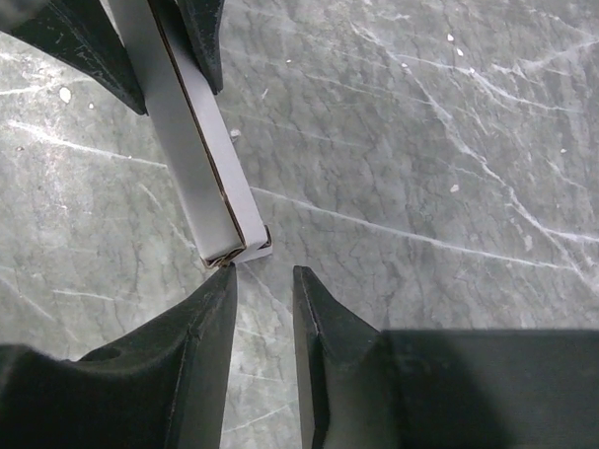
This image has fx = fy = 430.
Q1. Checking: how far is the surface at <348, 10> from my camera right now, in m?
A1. ~0.26 m

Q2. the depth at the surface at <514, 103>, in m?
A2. ~0.27 m

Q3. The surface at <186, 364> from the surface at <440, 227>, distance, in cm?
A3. ~20 cm

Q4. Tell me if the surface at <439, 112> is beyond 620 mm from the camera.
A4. no

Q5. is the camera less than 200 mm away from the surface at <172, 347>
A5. yes

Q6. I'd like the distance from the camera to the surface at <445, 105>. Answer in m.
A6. ~0.26 m

